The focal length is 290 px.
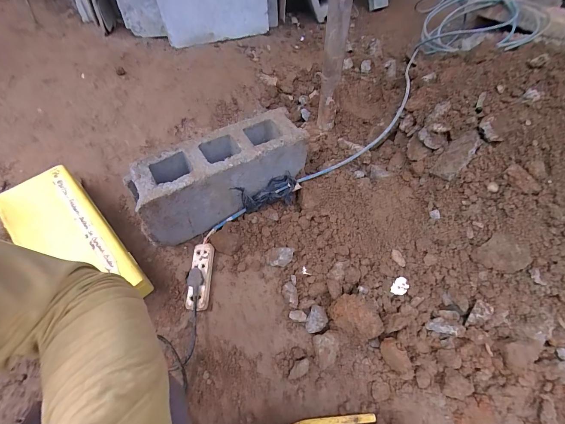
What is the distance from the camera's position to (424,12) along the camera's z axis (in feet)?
3.77

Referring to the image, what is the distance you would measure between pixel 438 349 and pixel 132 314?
22.05 inches

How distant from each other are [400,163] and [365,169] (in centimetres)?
9.0

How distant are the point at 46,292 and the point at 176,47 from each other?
1.16 meters

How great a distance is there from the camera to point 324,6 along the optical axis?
1.25 m

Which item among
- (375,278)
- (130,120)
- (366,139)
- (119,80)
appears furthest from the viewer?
(119,80)

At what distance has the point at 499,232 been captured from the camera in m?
0.54

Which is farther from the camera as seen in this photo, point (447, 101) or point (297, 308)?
point (447, 101)

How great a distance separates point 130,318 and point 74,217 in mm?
512

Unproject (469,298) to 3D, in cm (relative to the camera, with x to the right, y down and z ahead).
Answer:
(35.0, 16.1, 53.4)

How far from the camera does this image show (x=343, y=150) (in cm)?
77.4

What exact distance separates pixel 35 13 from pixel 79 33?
0.30 m

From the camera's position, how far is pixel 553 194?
0.53 meters

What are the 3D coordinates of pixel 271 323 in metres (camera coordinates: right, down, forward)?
(-0.022, 0.229, 0.589)

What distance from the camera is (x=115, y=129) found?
0.89 metres

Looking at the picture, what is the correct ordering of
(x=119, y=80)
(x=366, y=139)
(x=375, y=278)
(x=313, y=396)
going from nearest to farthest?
1. (x=313, y=396)
2. (x=375, y=278)
3. (x=366, y=139)
4. (x=119, y=80)

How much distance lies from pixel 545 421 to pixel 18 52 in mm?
1890

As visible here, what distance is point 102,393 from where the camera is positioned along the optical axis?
0.18 metres

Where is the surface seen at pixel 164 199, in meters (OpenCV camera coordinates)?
(-0.227, -0.023, 0.550)

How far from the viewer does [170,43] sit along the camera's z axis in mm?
1130

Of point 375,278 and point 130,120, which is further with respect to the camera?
point 130,120

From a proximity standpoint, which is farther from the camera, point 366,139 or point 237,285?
point 366,139

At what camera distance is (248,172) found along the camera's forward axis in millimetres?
630
